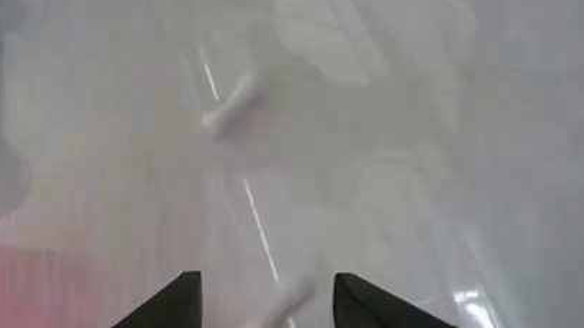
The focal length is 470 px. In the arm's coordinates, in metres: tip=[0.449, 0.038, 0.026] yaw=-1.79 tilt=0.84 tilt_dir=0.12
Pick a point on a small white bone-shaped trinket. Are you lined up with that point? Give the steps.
Small white bone-shaped trinket: pixel (276, 312)
Spot straight below the gripper: (294, 314)
Error right in the picture: about -0.005 m
Error up in the picture: about 0.001 m
Picture right, in the arm's axes = (cos(yaw), sin(yaw)) = (cos(-1.79), sin(-1.79)) = (-0.217, -0.976)
Picture up, in the arm's axes = (-sin(yaw), cos(yaw)) = (0.976, -0.217)
Move = error right * picture right + error up * picture up = -0.005 * (-0.217, -0.976) + 0.001 * (0.976, -0.217) = (0.002, 0.005) m
Target = tip + move = (0.449, 0.038) + (0.002, 0.005) = (0.451, 0.043) m
Distance to move = sqrt(0.002^2 + 0.005^2) = 0.005 m
Lined up (within 0.02 m)? 0.005 < 0.02, so yes
